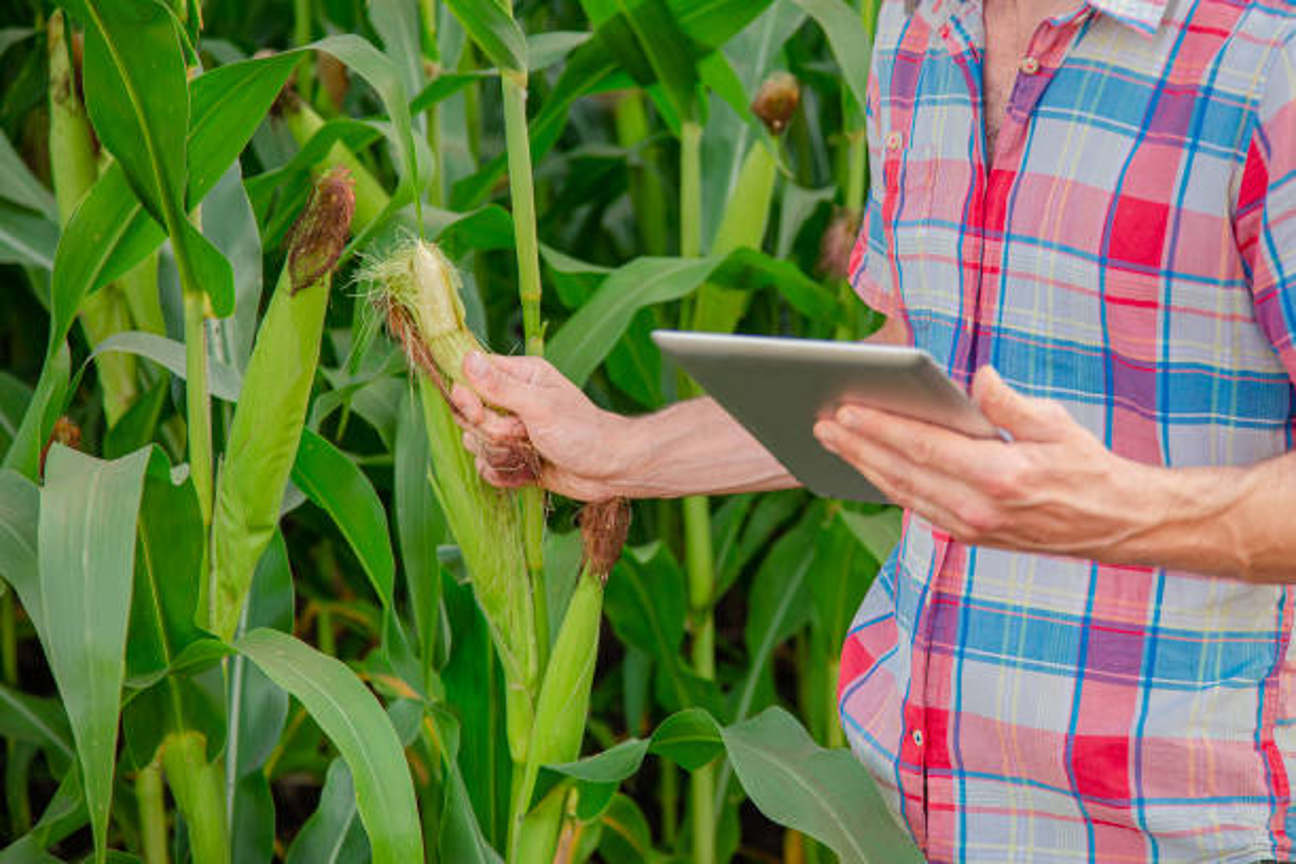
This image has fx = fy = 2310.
| nearer item, the digital tablet @ (818, 390) vs the corn cob @ (454, 466) | The digital tablet. |
| estimated 3D distance, the corn cob @ (454, 466) to the digital tablet @ (818, 390) | 33 cm. |
| estimated 3D distance, the spot at pixel (1108, 386) to the spot at pixel (70, 621) | 59 cm. |
| lens-to-spot at pixel (1210, 697) distance | 127 cm. |
